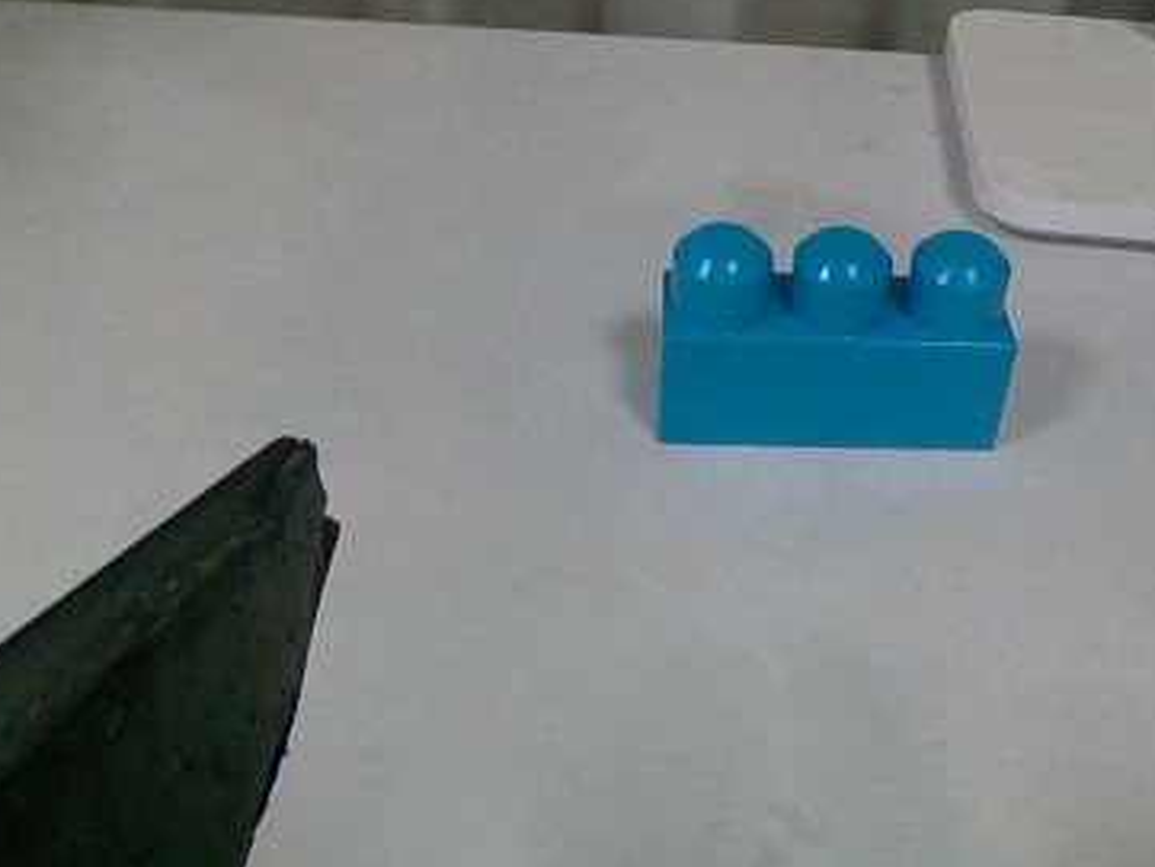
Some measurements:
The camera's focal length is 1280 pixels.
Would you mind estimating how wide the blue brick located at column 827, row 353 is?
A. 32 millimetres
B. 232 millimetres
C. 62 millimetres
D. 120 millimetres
C.
